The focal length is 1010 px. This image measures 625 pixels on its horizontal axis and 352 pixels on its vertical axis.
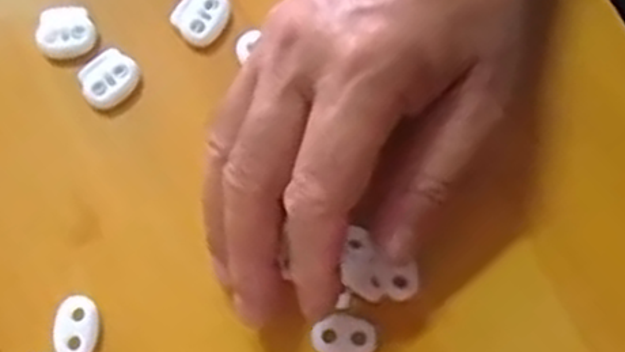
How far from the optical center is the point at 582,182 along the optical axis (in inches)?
14.25

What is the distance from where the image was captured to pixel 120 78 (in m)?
0.375

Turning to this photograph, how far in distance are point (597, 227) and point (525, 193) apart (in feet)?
0.090

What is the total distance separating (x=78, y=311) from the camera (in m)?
0.357

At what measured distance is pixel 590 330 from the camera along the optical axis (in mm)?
355

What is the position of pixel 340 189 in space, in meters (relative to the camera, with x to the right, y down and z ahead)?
(0.008, 0.004, 0.305)

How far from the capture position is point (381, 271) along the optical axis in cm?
35.7

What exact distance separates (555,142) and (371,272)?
81 millimetres

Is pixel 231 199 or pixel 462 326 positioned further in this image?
pixel 462 326

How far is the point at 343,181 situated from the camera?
0.304m

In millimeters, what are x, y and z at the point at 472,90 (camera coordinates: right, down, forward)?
(50, -27, 322)

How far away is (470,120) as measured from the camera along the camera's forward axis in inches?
12.77

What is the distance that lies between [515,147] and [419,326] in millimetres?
73

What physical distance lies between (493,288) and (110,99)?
0.156m

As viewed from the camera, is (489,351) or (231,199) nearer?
(231,199)

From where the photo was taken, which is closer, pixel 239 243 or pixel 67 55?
pixel 239 243

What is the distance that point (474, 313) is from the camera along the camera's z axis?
0.360m

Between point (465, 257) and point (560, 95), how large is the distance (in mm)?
67

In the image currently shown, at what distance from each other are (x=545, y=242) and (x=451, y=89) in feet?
0.250

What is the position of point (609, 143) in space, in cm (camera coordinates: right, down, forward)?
(10.5, -1.1, 36.1)

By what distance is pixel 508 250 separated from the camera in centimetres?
36.4
